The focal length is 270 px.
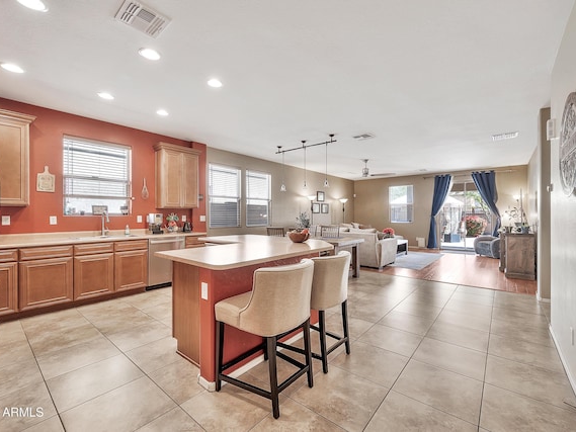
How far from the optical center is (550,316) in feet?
10.5

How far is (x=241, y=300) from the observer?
202 cm

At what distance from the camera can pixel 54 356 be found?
8.41 feet

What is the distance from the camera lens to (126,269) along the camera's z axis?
433 centimetres

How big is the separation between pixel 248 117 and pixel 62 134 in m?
2.76

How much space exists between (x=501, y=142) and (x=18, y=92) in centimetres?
806

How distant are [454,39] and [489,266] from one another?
610 centimetres

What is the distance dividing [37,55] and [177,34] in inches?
58.8

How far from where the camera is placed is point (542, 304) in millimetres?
3779

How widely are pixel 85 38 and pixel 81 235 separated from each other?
9.93 ft

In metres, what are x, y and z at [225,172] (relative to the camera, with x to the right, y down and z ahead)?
(-1.49, -1.04, 6.56)

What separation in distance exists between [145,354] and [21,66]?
317 centimetres

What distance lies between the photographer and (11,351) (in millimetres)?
2654

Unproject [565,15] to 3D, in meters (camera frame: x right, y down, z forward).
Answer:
(2.13, -1.54, 2.04)

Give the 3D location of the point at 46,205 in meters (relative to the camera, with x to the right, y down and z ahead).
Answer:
(-3.48, -0.14, 4.03)

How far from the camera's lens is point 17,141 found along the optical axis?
11.9ft

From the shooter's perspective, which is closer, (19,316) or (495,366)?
(495,366)

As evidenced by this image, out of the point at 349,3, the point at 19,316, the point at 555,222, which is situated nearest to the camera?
the point at 349,3

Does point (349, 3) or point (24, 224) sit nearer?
point (349, 3)

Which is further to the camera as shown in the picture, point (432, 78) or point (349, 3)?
point (432, 78)

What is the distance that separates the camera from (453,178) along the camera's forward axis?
939cm

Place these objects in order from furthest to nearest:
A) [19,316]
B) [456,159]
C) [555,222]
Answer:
[456,159] → [19,316] → [555,222]

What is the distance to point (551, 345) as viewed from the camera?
2.62m
